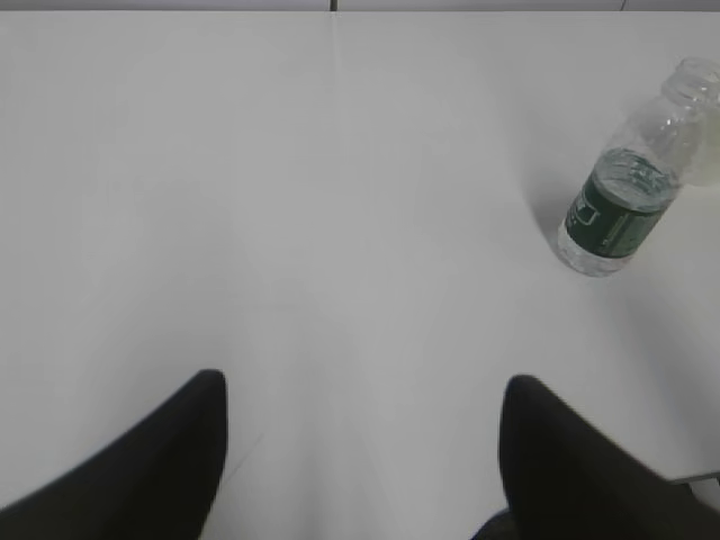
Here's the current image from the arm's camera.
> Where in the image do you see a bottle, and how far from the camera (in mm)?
624,197, 378 mm
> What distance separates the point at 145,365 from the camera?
That's 368 mm.
